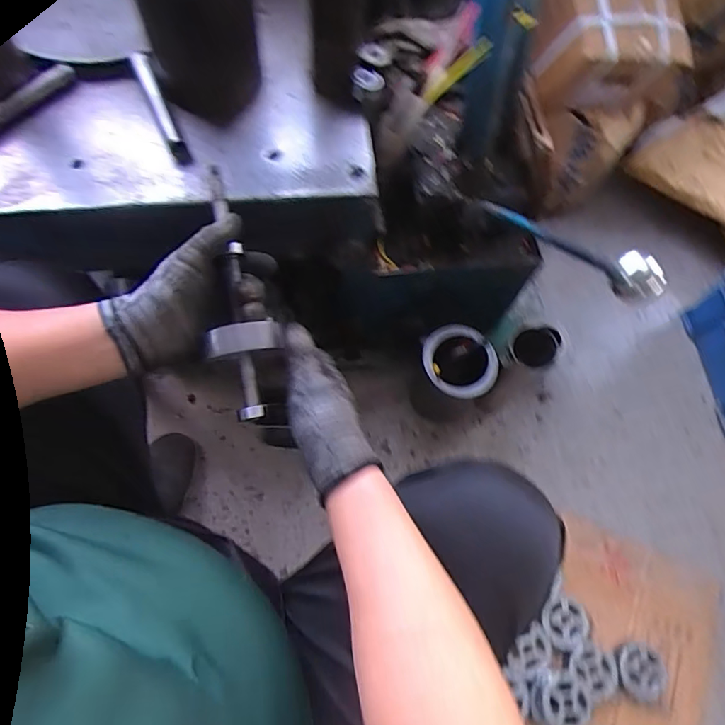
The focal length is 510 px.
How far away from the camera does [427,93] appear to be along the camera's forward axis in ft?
2.169

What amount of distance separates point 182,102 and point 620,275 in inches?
23.68

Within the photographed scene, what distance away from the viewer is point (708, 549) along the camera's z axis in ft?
3.111

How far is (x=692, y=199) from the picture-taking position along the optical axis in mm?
1039

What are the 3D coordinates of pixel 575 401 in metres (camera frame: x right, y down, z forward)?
(0.422, 0.077, 1.012)

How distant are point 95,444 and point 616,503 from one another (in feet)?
3.034

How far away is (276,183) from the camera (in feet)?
1.976

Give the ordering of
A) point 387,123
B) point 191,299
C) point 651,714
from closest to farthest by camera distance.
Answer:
1. point 191,299
2. point 387,123
3. point 651,714

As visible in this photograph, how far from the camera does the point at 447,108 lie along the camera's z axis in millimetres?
782

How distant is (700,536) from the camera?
95.6 cm

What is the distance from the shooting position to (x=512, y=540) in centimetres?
42.5

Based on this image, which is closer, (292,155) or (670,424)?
(292,155)

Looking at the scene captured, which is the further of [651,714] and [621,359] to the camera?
[621,359]

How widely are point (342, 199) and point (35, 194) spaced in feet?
1.150

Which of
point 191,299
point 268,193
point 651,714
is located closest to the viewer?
point 191,299

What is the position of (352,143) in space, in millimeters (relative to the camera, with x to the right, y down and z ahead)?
(-12, -269, 626)

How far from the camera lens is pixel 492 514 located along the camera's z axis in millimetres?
431

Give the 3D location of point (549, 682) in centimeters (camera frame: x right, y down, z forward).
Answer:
(28.5, 48.8, 77.7)

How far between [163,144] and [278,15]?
0.827 ft

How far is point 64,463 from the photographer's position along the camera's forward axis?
1.698 ft

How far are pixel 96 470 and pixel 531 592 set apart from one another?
0.437m

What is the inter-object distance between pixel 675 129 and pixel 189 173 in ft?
3.459

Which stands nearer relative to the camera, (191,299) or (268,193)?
(191,299)
